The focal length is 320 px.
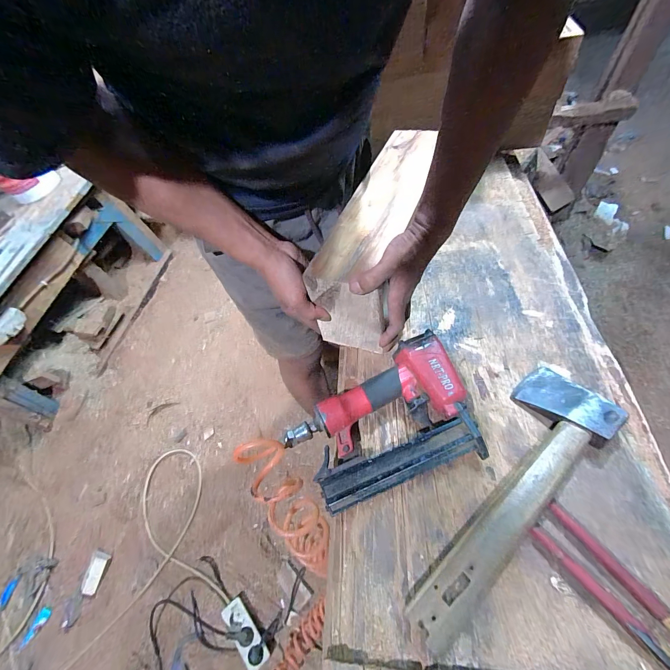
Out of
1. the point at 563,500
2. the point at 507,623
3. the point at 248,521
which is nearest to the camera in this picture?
the point at 507,623

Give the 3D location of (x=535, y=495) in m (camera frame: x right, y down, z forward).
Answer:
(0.220, 0.176, 0.347)

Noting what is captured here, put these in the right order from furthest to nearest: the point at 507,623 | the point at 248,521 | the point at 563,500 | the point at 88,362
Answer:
the point at 88,362, the point at 248,521, the point at 563,500, the point at 507,623

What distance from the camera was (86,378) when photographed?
1.27 m

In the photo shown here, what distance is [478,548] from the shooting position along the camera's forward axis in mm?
329

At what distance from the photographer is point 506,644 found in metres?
0.31

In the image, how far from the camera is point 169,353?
4.470 ft

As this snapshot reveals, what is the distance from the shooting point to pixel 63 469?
3.946 feet

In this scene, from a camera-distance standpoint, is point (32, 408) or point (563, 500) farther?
point (32, 408)

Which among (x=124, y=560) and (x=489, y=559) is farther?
(x=124, y=560)

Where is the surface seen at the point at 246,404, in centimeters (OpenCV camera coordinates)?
(-32.8, 25.7, 118.1)

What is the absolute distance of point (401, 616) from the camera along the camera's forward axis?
1.073 feet

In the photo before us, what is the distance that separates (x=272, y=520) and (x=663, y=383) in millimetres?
1586

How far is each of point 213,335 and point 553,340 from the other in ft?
4.09

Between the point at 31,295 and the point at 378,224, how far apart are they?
1256 mm

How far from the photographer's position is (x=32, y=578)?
1.04m

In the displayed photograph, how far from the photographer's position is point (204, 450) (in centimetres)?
113.2

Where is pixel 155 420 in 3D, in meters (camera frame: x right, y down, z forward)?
(-0.691, 0.330, 1.220)

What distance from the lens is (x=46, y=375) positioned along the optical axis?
3.825 ft

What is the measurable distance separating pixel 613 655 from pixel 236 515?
0.95 meters

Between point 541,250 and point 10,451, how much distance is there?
184.4cm

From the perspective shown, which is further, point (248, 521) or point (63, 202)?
point (63, 202)

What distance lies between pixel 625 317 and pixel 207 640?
1927mm
